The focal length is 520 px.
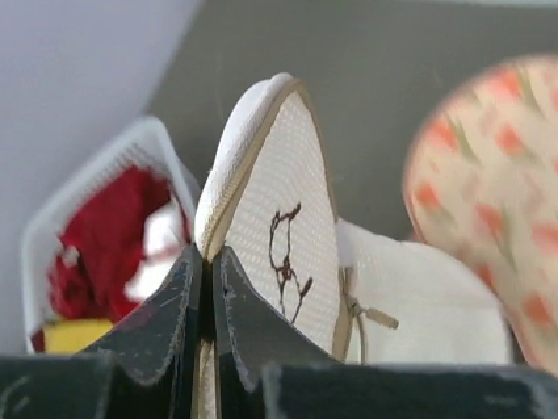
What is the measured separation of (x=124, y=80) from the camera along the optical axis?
780mm

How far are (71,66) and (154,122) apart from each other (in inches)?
9.27

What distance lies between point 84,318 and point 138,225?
0.424 feet

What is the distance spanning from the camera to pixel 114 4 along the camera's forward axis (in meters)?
0.730

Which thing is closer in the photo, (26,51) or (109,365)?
(109,365)

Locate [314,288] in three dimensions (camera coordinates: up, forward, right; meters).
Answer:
(-0.033, 0.225, 0.015)

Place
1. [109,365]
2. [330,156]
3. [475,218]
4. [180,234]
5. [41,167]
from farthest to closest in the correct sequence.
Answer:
[41,167] → [330,156] → [180,234] → [475,218] → [109,365]

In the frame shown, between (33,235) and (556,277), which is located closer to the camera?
(556,277)

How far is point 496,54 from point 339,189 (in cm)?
19.5

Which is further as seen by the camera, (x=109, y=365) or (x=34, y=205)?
(x=34, y=205)

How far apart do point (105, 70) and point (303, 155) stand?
2.092ft

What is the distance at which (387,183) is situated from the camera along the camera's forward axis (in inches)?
20.35

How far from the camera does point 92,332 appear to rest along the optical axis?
20.28 inches

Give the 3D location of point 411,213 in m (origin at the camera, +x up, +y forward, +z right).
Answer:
(-0.003, 0.462, 0.114)

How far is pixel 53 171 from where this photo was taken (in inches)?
29.30

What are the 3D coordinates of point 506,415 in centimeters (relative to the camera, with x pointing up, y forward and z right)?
(-1.3, 3.4, 1.4)

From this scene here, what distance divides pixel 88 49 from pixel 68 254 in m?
0.331

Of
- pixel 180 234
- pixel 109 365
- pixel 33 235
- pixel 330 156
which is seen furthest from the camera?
pixel 33 235

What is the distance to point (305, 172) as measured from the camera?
211mm

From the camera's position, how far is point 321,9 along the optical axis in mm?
644

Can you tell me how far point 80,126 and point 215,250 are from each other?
2.286 ft

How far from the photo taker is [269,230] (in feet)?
0.589

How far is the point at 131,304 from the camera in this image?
1.553ft
